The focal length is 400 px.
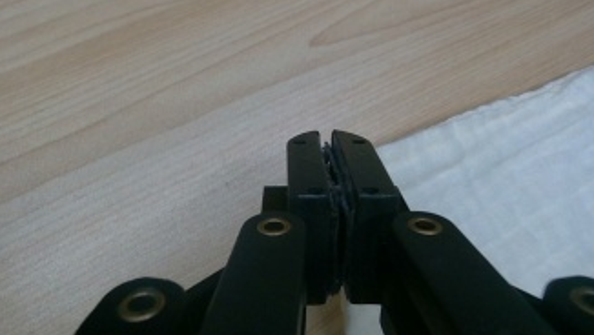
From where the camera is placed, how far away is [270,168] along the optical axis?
134mm

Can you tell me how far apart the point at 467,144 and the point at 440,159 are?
1.3 centimetres

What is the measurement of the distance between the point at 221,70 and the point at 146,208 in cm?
5.7

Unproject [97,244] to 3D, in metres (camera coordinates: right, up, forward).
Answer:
(-0.061, -0.024, 0.120)

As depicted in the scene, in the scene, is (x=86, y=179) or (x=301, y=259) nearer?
(x=301, y=259)

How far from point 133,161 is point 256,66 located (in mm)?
55

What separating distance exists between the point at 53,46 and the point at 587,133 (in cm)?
20.3

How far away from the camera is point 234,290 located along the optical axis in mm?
60

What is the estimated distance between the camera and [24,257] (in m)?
0.12

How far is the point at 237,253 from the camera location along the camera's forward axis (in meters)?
0.07

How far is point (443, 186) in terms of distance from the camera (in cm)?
13.7

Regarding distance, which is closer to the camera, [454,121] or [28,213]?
[28,213]

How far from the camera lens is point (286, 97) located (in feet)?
0.47

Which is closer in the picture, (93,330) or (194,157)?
(93,330)

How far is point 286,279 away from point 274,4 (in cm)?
12.9

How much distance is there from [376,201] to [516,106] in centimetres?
10.3

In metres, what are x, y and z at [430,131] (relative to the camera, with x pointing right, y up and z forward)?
(0.049, 0.013, 0.145)

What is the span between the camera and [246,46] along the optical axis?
151 millimetres

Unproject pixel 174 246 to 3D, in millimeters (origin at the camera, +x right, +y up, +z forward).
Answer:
(-38, -24, 122)

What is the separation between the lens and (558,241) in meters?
0.13

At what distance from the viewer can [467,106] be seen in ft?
0.49

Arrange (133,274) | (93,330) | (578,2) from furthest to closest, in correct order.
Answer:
(578,2) → (133,274) → (93,330)

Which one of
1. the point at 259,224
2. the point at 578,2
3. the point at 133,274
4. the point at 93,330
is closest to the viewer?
the point at 93,330
